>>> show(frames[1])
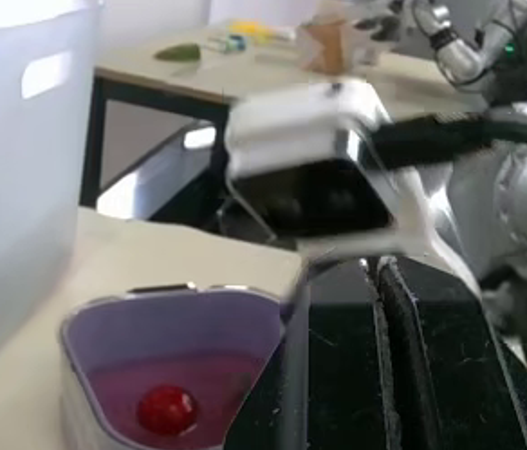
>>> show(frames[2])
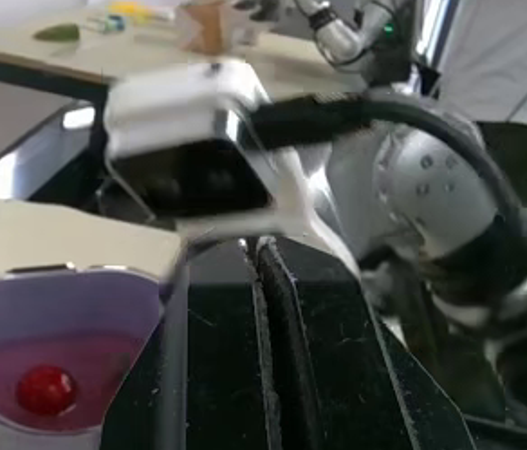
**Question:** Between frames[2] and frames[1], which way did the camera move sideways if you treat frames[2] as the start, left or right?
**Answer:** Left

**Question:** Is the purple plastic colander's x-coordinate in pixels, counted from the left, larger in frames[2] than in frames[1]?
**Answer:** No

